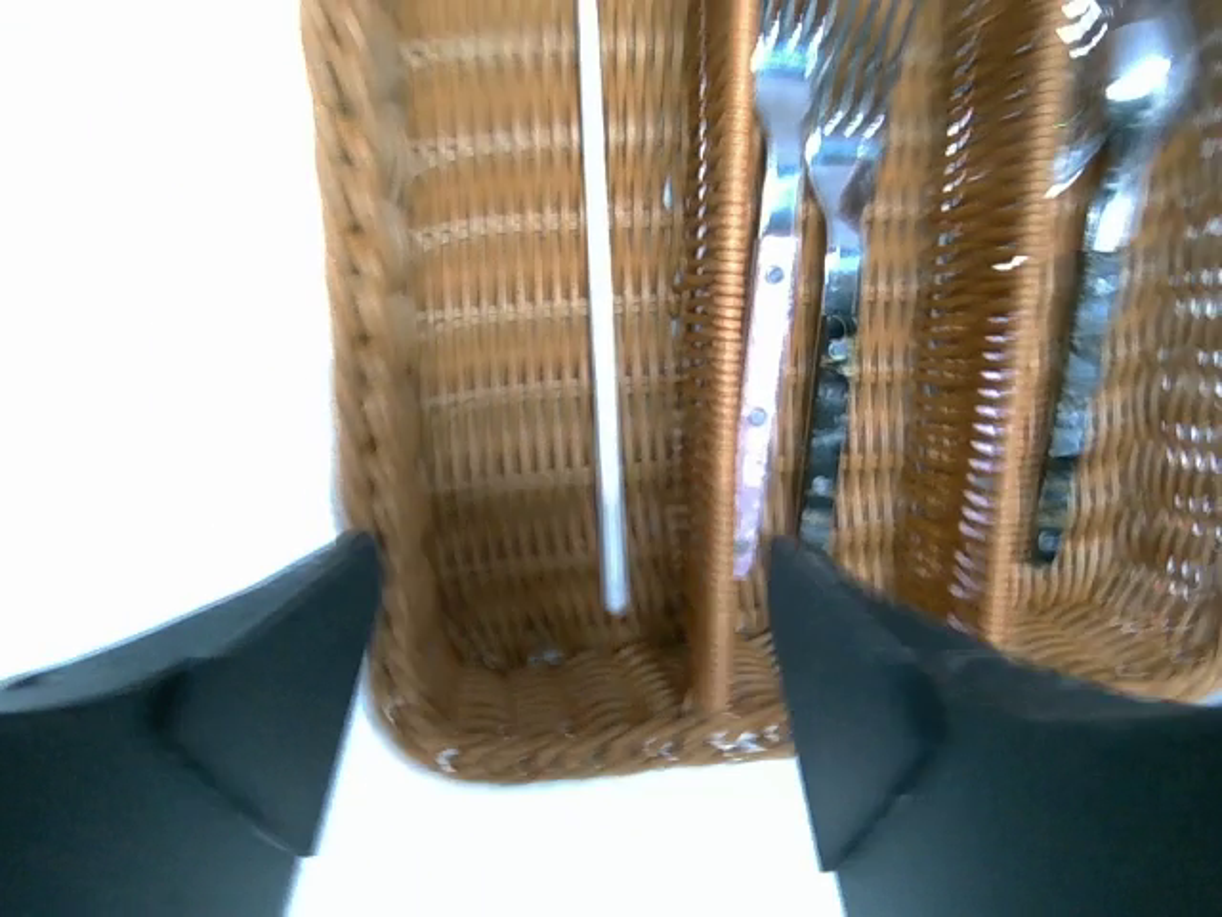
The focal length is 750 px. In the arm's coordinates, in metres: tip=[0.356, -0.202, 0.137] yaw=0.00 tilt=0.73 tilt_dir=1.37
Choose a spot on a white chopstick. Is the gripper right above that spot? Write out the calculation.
White chopstick: at (602, 344)
Spot straight below the gripper: (528, 461)
Gap right in the picture ~ 0.025 m
Gap up in the picture ~ 0.039 m
Picture right, in the arm's axes = (cos(yaw), sin(yaw)) = (cos(0.00), sin(0.00)) = (1.000, 0.000)
Picture up, in the arm's axes = (-sin(yaw), cos(yaw)) = (0.000, 1.000)
Move = gap right * picture right + gap up * picture up = 0.025 * (1.000, 0.000) + 0.039 * (0.000, 1.000) = (0.025, 0.039) m
Goal = tip + move = (0.356, -0.202) + (0.025, 0.039) = (0.381, -0.163) m
Length of the move = sqrt(0.025**2 + 0.039**2) = 0.046 m
Lined up (within 0.02 m)? 0.046 >= 0.02, so no
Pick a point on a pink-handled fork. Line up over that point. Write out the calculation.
Pink-handled fork: at (774, 287)
Spot straight below the gripper: (528, 461)
Gap right in the picture ~ 0.079 m
Gap up in the picture ~ 0.057 m
Picture right, in the arm's axes = (cos(yaw), sin(yaw)) = (cos(0.00), sin(0.00)) = (1.000, 0.000)
Picture up, in the arm's axes = (-sin(yaw), cos(yaw)) = (0.000, 1.000)
Move = gap right * picture right + gap up * picture up = 0.079 * (1.000, 0.000) + 0.057 * (0.000, 1.000) = (0.079, 0.057) m
Goal = tip + move = (0.356, -0.202) + (0.079, 0.057) = (0.435, -0.145) m
Length of the move = sqrt(0.079**2 + 0.057**2) = 0.097 m
Lined up before moving (within 0.02 m)? 0.097 >= 0.02, so no
